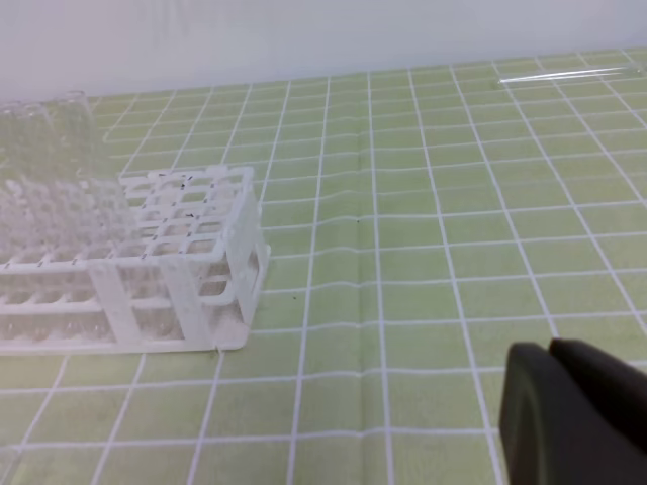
closer one? the spot at (123, 175) / the spot at (512, 333) spot at (512, 333)
Ranking the spot at (21, 294) and the spot at (542, 47) by distance from the camera, which comes out farther? spot at (542, 47)
Tell me the distance from the viewpoint to the spot at (382, 78). Answer in mm. Leave out the unit. 692
Is the test tube holder at pixel (193, 254) more in the foreground than the spot at (371, 308)? Return a boolean. True
what is distance of the spot at (472, 207) to the camera
Answer in mm. Leave out the unit. 445
